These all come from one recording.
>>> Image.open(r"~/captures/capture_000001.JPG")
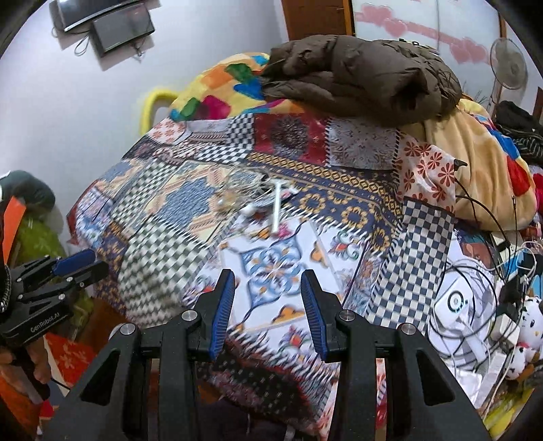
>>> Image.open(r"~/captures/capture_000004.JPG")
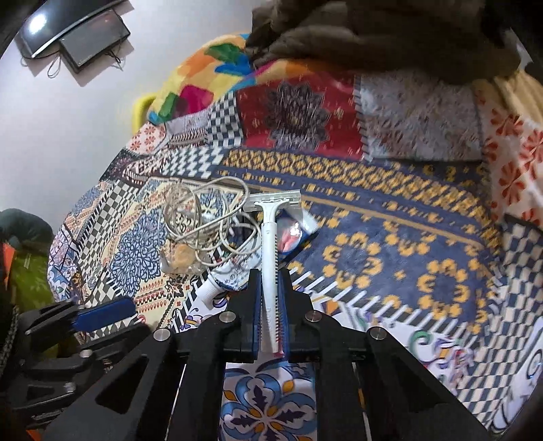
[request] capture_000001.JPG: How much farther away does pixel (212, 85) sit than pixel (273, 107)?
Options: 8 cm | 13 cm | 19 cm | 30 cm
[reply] 19 cm
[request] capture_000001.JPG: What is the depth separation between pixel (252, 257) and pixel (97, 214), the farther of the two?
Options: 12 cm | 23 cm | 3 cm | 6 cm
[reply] 12 cm
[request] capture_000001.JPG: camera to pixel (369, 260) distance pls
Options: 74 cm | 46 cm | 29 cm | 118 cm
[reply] 29 cm
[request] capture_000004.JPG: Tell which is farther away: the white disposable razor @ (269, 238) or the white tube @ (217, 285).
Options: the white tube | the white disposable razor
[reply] the white tube
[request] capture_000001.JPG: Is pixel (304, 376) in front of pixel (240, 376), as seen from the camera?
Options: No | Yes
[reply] Yes
